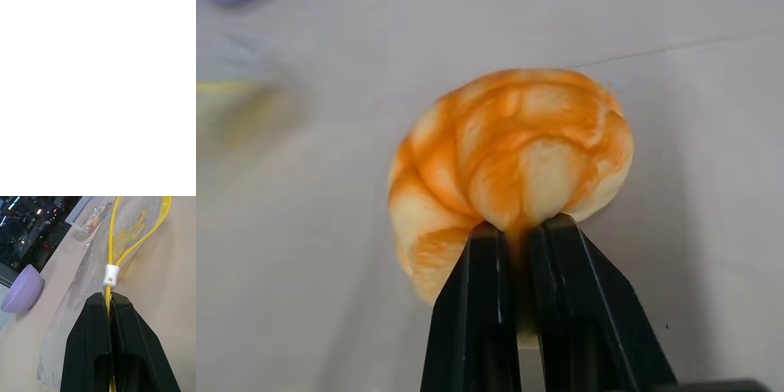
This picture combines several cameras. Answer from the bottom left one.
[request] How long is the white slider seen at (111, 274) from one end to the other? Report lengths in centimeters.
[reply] 1.1 centimeters
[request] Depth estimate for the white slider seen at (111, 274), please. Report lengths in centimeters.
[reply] 9.2 centimeters
